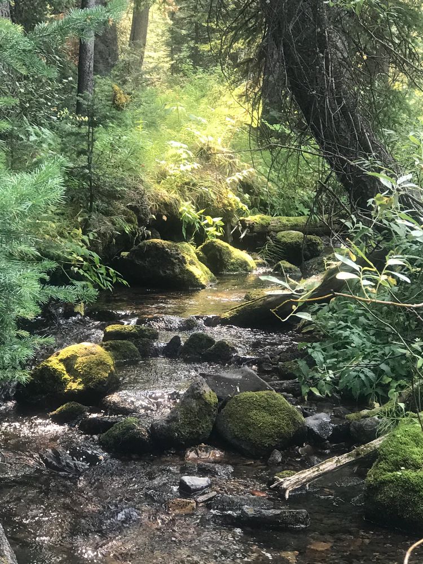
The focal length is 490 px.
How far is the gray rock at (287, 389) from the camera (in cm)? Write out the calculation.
Edge pixels: (271, 386), (300, 384)
True size ≈ 32.8 cm
Size in the image = √((300 - 271)² + (386 - 384)²) = 29 px
Depth = focal length · true size / size in the image = 490 · 32.8 / 29 = 554.2 cm
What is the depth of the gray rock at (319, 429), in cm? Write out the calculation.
Edge pixels: (319, 413), (319, 442)
True size ≈ 26.9 cm
Size in the image = 442 - 413 = 29 px
Depth = focal length · true size / size in the image = 490 · 26.9 / 29 = 454.5 cm
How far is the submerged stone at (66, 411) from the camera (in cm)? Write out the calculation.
Edge pixels: (51, 420), (85, 406)
True size ≈ 35.9 cm
Size in the image = √((85 - 51)² + (420 - 406)²) = 37 px
Depth = focal length · true size / size in the image = 490 · 35.9 / 37 = 475.4 cm
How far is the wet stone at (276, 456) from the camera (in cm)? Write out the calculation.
Edge pixels: (275, 449), (275, 465)
True size ≈ 13.6 cm
Size in the image = 465 - 449 = 16 px
Depth = focal length · true size / size in the image = 490 · 13.6 / 16 = 416.5 cm
